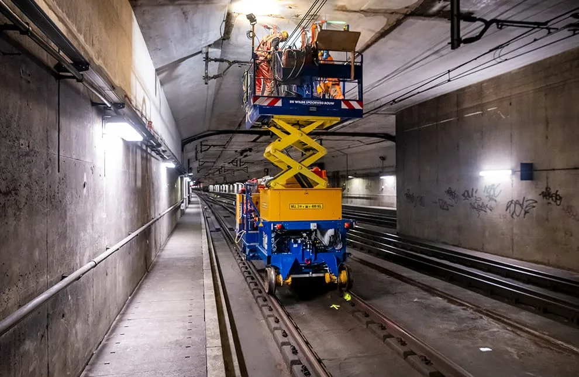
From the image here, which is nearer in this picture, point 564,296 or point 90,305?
point 90,305

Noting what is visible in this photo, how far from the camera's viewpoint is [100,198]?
16.0 feet

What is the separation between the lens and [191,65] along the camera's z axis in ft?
32.1

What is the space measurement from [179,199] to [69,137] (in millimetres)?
22746

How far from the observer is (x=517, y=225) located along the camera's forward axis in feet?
34.4

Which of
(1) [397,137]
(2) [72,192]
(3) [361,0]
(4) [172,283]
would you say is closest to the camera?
(2) [72,192]

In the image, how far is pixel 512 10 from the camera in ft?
23.2

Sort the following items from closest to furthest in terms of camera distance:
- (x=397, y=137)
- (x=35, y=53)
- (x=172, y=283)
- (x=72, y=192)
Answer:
(x=35, y=53)
(x=72, y=192)
(x=172, y=283)
(x=397, y=137)

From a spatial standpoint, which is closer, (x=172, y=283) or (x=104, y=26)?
(x=104, y=26)

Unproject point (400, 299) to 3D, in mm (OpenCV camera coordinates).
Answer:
(2322, 2322, 7816)

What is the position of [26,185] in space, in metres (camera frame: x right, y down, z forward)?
(-2.03, -0.02, 2.88)

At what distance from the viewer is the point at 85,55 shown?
373cm

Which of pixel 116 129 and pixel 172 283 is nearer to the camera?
pixel 116 129

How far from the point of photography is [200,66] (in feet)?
32.4

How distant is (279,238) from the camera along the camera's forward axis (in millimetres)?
7238

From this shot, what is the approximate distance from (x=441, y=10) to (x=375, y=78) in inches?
171

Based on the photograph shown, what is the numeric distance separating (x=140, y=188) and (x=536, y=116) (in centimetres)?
1021

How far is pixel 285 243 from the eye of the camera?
7.31 m

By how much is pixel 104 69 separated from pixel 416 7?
556 cm

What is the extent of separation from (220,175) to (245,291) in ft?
201

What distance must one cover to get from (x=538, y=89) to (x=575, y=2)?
142 inches

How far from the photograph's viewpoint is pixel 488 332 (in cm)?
597

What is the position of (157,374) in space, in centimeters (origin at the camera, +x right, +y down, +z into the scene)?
(-151, 212, 425)
